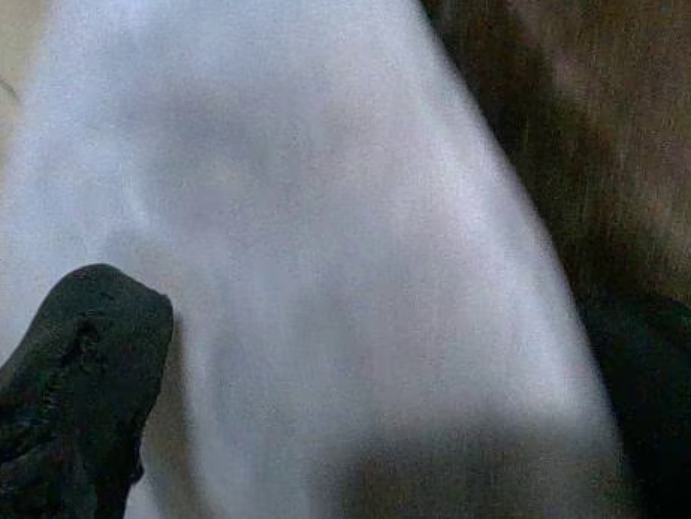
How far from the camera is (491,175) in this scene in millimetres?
85

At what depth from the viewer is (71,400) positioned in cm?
6.7

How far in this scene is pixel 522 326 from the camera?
81mm

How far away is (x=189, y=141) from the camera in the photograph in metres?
0.11

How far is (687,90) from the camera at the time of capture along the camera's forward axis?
0.10 metres

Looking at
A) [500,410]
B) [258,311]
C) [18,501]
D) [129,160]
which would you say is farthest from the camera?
[129,160]

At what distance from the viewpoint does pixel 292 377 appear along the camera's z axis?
97 millimetres

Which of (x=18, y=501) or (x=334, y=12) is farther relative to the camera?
(x=334, y=12)

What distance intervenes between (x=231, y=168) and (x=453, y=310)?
0.158 feet

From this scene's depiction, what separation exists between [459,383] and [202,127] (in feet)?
0.21

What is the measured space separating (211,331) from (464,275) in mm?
48

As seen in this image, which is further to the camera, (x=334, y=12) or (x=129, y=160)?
(x=129, y=160)

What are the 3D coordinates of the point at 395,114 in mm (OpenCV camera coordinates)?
(8, -22, 91)

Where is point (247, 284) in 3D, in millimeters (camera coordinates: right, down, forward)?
(-17, 4, 104)

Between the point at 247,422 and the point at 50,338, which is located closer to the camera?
the point at 50,338

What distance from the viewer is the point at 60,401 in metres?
0.07

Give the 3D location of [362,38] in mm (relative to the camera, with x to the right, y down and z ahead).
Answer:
(3, -35, 96)

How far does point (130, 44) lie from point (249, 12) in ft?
0.10

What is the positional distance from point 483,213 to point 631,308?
2.5 cm

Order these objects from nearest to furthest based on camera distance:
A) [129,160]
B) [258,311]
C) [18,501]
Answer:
[18,501]
[258,311]
[129,160]

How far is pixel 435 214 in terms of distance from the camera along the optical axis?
0.281ft

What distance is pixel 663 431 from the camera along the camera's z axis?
76 millimetres
